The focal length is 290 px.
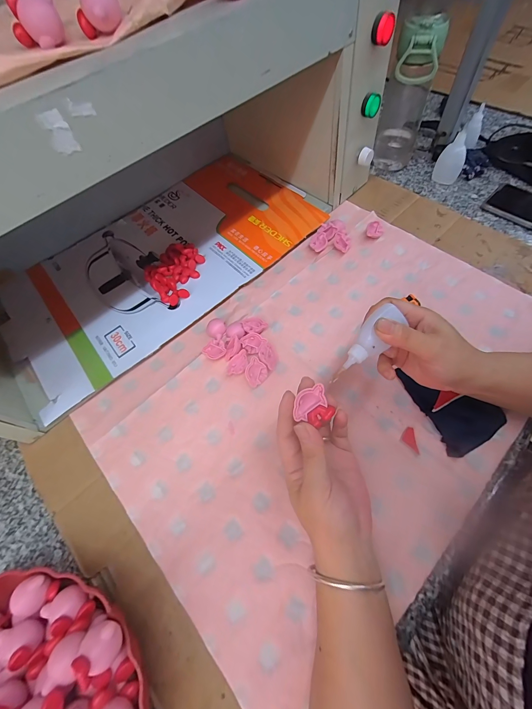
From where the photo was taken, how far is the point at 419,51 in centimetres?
36.9

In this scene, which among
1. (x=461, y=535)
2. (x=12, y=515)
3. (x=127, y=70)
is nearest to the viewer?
(x=127, y=70)

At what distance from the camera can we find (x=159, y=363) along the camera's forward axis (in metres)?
0.402

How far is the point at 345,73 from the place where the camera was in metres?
0.327

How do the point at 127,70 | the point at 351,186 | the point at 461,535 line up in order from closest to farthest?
the point at 127,70 < the point at 461,535 < the point at 351,186

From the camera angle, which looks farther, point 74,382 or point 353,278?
point 353,278

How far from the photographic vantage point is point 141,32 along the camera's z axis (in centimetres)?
23.0

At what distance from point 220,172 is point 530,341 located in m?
0.591

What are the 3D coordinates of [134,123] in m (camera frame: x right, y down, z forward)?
(-0.108, -0.192, 0.231)

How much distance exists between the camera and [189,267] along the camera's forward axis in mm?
448

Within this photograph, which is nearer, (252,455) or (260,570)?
(260,570)

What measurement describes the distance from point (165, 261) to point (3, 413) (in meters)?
0.283

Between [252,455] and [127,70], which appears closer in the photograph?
[127,70]

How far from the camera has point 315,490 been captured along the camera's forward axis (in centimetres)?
24.0

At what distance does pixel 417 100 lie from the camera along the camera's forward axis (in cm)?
57.4

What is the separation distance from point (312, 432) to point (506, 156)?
64.0 centimetres

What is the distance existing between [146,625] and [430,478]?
313 millimetres

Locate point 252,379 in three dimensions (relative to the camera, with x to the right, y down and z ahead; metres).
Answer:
(-0.016, 0.030, 0.376)

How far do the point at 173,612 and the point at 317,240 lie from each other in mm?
493

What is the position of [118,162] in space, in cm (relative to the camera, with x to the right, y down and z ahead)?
(-12.3, -16.3, 23.8)

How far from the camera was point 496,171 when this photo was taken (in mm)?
496

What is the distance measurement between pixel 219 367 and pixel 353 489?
0.726 ft

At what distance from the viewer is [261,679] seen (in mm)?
259
